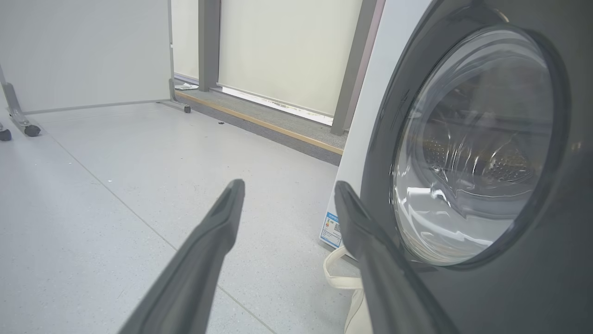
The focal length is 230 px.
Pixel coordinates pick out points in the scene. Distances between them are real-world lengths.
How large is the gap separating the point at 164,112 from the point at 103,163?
858 millimetres

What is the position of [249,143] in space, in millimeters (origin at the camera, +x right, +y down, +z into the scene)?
(-275, -121, 1426)

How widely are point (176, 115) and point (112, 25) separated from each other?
2.110 ft

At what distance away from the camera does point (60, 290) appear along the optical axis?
0.51 meters

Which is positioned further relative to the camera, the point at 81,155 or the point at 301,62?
the point at 301,62

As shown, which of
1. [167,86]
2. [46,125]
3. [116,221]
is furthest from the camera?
[167,86]

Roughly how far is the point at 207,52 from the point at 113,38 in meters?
0.63

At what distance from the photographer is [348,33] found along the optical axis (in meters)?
1.30

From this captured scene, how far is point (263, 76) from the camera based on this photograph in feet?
5.63

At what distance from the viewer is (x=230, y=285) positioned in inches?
23.03

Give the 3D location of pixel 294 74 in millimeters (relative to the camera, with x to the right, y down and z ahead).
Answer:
(6, -609, 1583)

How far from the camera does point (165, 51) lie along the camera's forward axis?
1558 millimetres

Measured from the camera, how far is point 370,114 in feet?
1.74

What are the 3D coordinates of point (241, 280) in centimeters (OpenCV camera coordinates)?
(-13.9, 31.3, 60.4)

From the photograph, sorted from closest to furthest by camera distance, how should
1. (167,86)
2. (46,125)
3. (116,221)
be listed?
(116,221) → (46,125) → (167,86)

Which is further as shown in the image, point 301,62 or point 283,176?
point 301,62

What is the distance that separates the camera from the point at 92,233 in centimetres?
66.3

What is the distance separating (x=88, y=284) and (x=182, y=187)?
0.45m

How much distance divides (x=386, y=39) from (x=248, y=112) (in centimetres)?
127.6

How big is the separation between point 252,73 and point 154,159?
3.353 ft

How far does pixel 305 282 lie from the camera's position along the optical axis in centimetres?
62.3

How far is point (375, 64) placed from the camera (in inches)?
19.23

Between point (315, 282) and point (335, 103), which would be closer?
point (315, 282)
